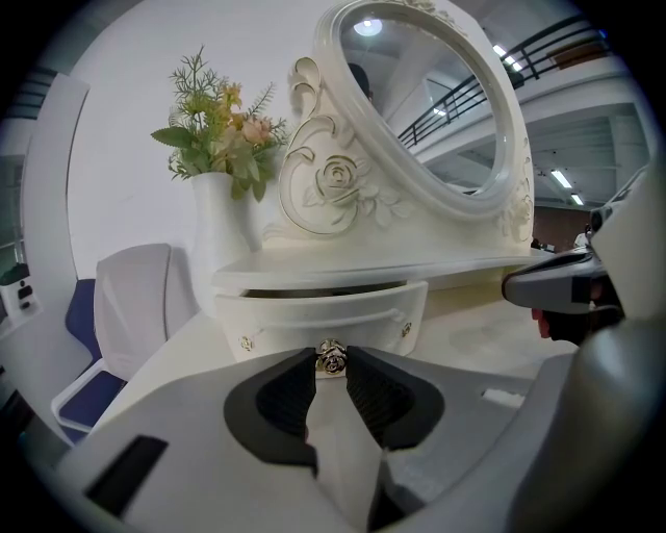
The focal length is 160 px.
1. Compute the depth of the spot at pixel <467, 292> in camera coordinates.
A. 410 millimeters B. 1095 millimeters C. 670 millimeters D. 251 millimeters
D.
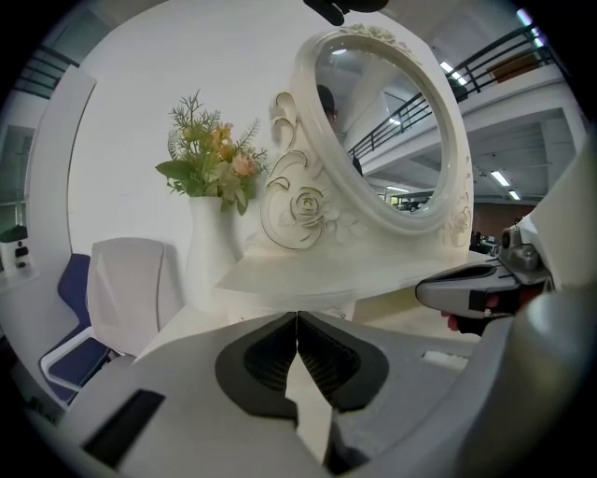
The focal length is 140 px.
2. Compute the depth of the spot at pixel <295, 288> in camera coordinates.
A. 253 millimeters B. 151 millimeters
B.
